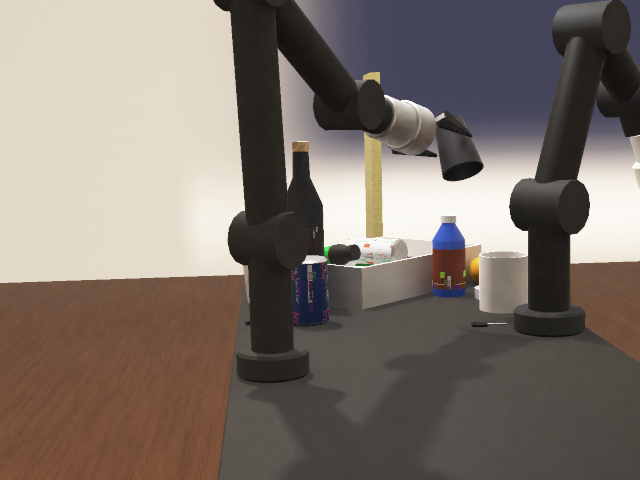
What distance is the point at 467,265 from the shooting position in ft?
6.659

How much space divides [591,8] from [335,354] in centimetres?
67.2

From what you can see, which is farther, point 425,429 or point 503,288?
point 503,288

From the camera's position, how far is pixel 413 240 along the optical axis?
85.57 inches

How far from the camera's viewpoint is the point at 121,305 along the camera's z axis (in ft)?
17.830

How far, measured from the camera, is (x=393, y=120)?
1.544 meters

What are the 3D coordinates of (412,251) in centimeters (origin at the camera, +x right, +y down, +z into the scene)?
(20.1, 2.5, 217.9)

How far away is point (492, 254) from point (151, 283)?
4552 mm

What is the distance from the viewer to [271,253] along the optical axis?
1.293 m

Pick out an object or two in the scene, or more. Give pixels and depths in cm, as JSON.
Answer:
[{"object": "can", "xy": [310, 292], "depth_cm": 165.4}, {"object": "mug", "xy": [502, 281], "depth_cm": 171.9}]

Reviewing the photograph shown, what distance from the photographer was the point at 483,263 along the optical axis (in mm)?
1739

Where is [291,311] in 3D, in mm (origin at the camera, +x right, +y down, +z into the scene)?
(-38, 96, 1343)

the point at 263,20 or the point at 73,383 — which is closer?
the point at 263,20

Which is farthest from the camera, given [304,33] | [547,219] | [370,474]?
[547,219]

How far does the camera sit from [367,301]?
1.804m

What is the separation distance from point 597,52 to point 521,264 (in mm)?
380

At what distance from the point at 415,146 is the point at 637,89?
42.0 cm

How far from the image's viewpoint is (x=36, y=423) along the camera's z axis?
3345 mm
